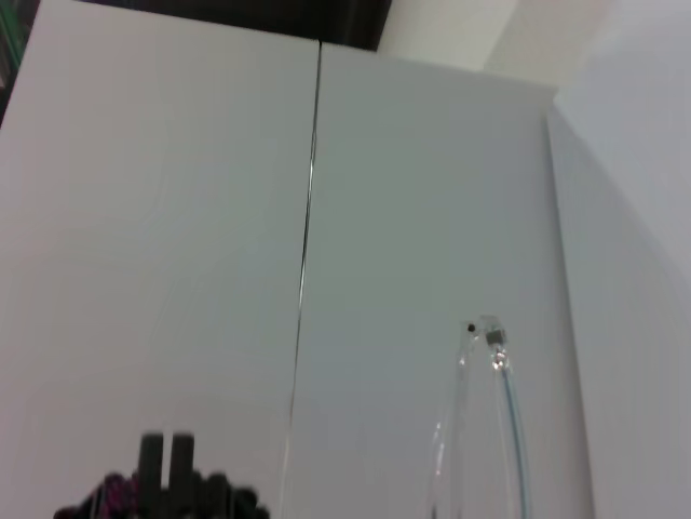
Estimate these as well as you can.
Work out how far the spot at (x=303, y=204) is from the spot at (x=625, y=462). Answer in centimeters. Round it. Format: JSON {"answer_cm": 48}
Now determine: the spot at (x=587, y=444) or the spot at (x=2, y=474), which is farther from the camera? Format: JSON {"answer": "spot at (x=587, y=444)"}
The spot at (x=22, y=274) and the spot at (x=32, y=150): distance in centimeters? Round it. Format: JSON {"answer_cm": 15}
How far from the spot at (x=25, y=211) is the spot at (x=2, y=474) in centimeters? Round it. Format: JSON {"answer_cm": 29}
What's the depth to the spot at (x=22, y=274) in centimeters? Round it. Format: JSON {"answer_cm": 74}
